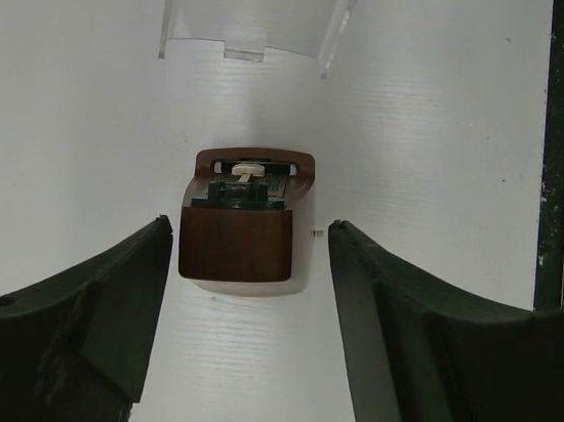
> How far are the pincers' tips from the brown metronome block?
~0.017 m
